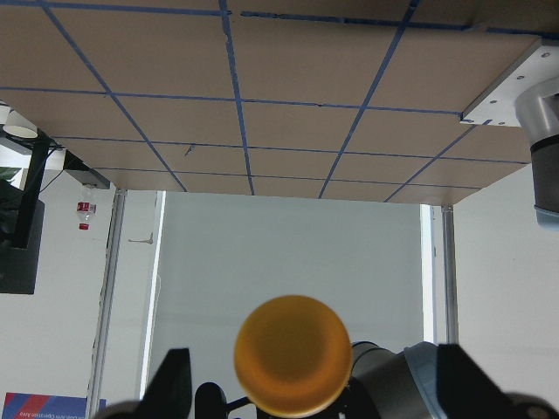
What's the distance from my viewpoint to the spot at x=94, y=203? around 150.2 centimetres
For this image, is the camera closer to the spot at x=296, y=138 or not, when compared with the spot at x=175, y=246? yes
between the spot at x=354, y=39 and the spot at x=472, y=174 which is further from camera the spot at x=472, y=174
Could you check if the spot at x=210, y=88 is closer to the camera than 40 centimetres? no
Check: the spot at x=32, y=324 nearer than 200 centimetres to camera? no
